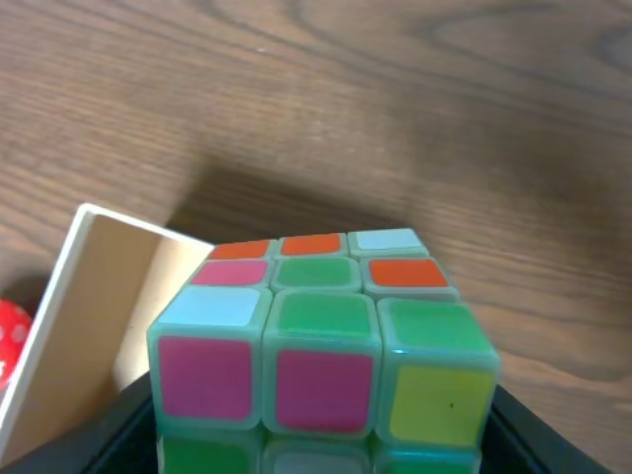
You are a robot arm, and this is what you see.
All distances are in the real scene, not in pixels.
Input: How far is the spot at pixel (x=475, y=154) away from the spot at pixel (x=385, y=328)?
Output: 27.8 centimeters
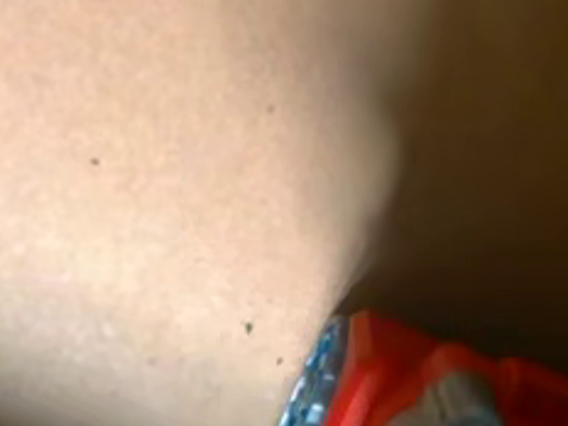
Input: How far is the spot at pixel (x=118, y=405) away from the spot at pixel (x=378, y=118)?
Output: 7.4 centimeters
